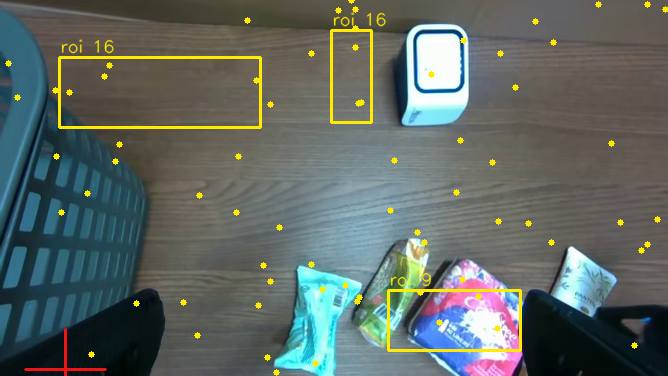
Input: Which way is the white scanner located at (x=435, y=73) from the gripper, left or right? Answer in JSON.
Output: {"answer": "right"}
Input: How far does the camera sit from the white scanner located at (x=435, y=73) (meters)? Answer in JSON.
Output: {"answer_m": 0.468}
